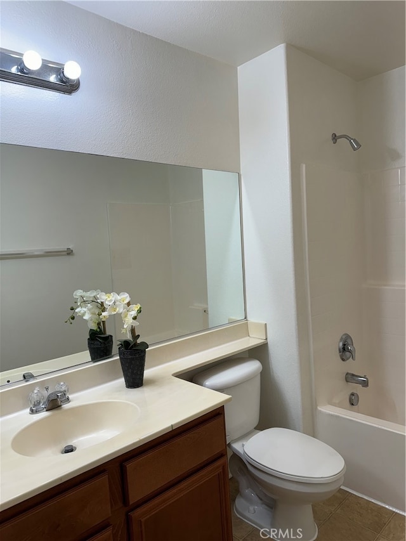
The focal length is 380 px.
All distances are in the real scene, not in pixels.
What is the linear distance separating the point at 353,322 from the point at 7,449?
209 cm

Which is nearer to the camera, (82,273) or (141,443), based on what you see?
(141,443)

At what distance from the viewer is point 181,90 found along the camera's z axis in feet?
6.56

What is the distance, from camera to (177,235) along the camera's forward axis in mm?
2176

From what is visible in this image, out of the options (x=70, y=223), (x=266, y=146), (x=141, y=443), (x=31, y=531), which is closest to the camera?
(x=31, y=531)

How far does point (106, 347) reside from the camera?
1.74 metres

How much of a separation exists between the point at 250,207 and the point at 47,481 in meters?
1.71

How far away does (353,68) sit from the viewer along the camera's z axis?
237 centimetres

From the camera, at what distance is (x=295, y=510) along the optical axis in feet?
5.85

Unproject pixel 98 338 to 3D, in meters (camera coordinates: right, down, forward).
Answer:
(-0.47, 0.31, 1.72)

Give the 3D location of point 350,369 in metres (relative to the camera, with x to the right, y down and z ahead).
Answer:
(0.95, 0.64, 2.47)

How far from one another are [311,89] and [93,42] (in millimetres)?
1204

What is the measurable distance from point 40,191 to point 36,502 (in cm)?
113

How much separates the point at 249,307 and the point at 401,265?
3.46 ft

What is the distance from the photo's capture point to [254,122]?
7.25 feet

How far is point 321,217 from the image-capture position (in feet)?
7.32

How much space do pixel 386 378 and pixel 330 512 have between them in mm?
975

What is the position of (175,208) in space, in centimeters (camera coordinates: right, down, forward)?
(-16, -35, 216)

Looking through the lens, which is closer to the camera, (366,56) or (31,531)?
(31,531)

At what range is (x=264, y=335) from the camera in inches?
88.0

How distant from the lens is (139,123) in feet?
6.03

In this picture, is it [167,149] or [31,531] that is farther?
[167,149]

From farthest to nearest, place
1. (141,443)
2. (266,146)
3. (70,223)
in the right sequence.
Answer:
1. (266,146)
2. (70,223)
3. (141,443)
